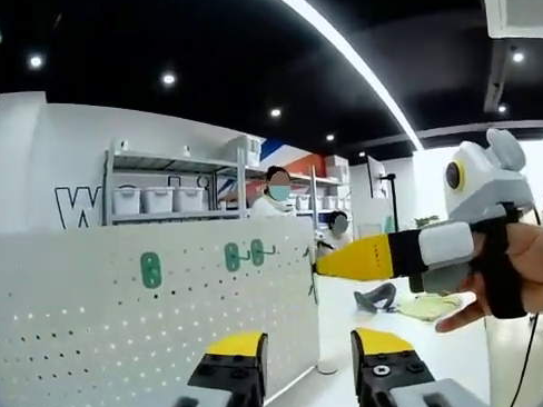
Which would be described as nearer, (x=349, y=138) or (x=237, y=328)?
(x=237, y=328)

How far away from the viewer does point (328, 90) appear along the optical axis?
3089 mm

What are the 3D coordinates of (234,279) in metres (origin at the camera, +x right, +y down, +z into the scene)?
(-0.059, 0.115, 0.346)

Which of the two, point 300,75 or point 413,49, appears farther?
point 300,75

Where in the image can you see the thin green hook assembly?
[313,288]

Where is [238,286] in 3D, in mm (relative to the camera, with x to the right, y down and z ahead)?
(-54, 128, 351)

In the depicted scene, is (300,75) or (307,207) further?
(307,207)

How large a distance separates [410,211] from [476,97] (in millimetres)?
3335

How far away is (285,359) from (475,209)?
437mm

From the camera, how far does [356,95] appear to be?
3.185 meters

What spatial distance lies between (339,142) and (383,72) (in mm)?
2499

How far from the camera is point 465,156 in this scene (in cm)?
13.2

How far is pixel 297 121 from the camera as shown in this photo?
3.940m

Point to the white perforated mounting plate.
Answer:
(99, 317)

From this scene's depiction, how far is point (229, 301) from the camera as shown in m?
0.334

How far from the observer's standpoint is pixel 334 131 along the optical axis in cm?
448.7

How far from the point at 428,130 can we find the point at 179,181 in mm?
4626

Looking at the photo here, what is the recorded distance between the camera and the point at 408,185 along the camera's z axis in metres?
5.208

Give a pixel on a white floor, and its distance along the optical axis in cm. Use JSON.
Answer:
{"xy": [411, 334], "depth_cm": 52.1}

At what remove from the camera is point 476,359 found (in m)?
0.292

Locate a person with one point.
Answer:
(275, 198)
